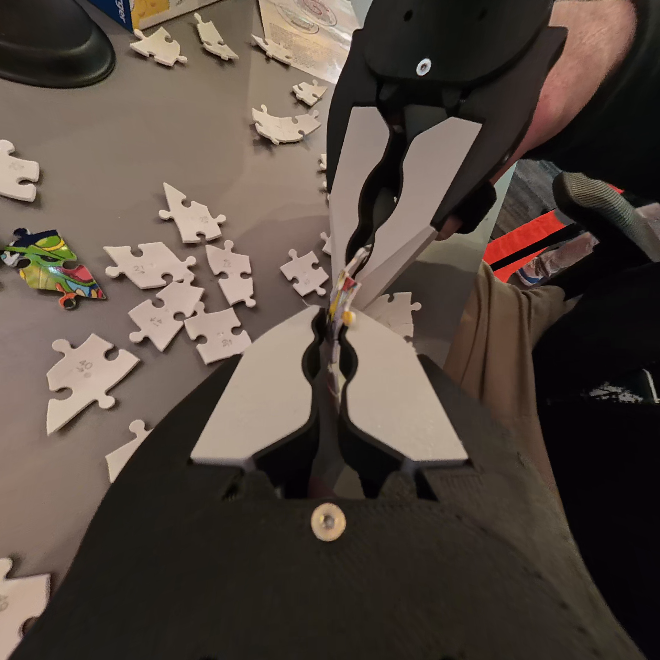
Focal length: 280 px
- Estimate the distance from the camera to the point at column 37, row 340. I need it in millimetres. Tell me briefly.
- Somewhere near 121 millimeters.
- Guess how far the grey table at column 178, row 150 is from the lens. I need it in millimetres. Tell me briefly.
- It's about 186 millimeters away.
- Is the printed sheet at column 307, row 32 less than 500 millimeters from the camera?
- Yes.
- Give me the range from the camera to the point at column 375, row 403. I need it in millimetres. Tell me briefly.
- Roughly 76 millimeters from the viewpoint.
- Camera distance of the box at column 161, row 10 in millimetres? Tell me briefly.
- The depth is 213 millimeters.
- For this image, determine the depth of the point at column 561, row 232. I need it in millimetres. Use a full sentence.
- The camera is 799 millimeters from the point at column 561, row 232.
